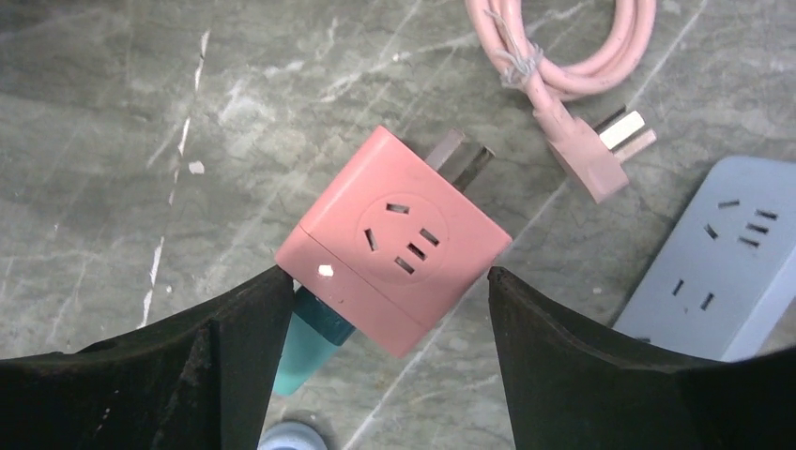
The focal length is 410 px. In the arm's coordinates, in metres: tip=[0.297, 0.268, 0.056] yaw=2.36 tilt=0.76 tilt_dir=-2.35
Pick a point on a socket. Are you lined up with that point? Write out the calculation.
Socket: pixel (714, 294)
Going straight down, the gripper lands at: (389, 274)
Gap right in the picture: about 0.133 m
Gap up in the picture: about -0.013 m
Picture right, in the arm's axes = (cos(yaw), sin(yaw)) = (cos(2.36), sin(2.36)) = (-0.710, 0.704)
Picture up, in the arm's axes = (-sin(yaw), cos(yaw)) = (-0.704, -0.710)
Move = gap right * picture right + gap up * picture up = 0.133 * (-0.710, 0.704) + (-0.013) * (-0.704, -0.710) = (-0.085, 0.103) m
Target = tip + move = (0.297, 0.268) + (-0.085, 0.103) = (0.212, 0.371) m
Distance to move = sqrt((-0.085)^2 + 0.103^2) = 0.134 m
Lined up (within 0.02 m)? 0.134 >= 0.02, so no
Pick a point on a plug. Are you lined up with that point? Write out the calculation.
Plug: pixel (393, 244)
Going straight down, the gripper lands at: (389, 274)
Gap right in the picture: about 0.002 m
Gap up in the picture: about 0.013 m
Picture right, in the arm's axes = (cos(yaw), sin(yaw)) = (cos(2.36), sin(2.36)) = (-0.710, 0.704)
Picture up, in the arm's axes = (-sin(yaw), cos(yaw)) = (-0.704, -0.710)
Move = gap right * picture right + gap up * picture up = 0.002 * (-0.710, 0.704) + 0.013 * (-0.704, -0.710) = (-0.011, -0.008) m
Target = tip + move = (0.297, 0.268) + (-0.011, -0.008) = (0.286, 0.260) m
Distance to move = sqrt((-0.011)^2 + (-0.008)^2) = 0.014 m
Lined up (within 0.02 m)? 0.014 < 0.02, so yes
